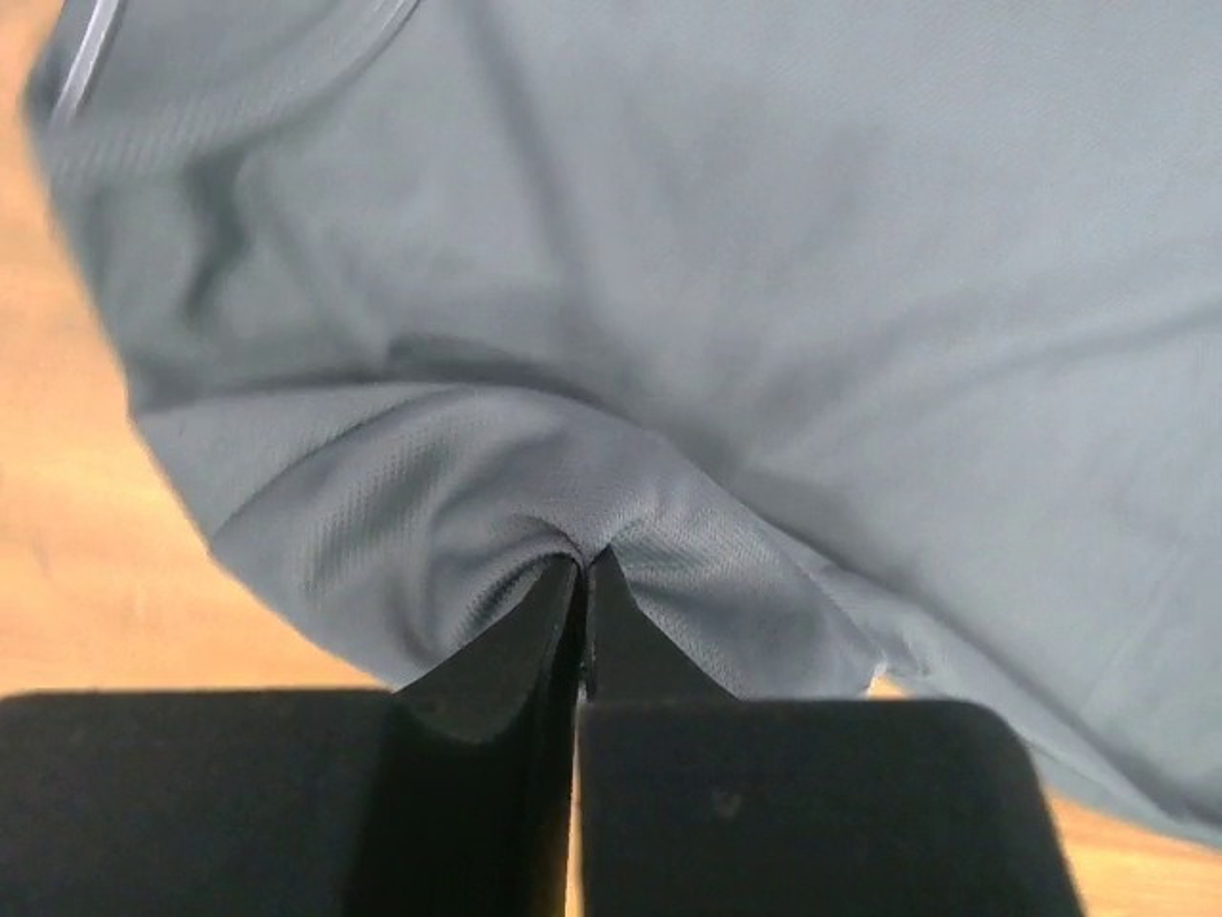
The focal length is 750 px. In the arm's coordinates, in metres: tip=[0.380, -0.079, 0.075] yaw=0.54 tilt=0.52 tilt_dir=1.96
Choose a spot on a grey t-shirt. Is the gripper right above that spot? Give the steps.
Grey t-shirt: pixel (816, 306)
Where the gripper would land: (574, 460)
Offset right in the image ≈ 0.063 m
Offset up in the image ≈ 0.040 m
Image right, in the arm's axes = (cos(yaw), sin(yaw)) = (cos(0.54), sin(0.54)) = (0.858, 0.514)
Image up, in the arm's axes = (-sin(yaw), cos(yaw)) = (-0.514, 0.858)
Move = offset right · image right + offset up · image up = 0.063 · (0.858, 0.514) + 0.040 · (-0.514, 0.858) = (0.033, 0.067) m
New position = tip + move = (0.380, -0.079) + (0.033, 0.067) = (0.413, -0.012) m
Length of the move = √(0.033² + 0.067²) = 0.075 m
Lined up (within 0.02 m)? 0.075 ≥ 0.02, so no
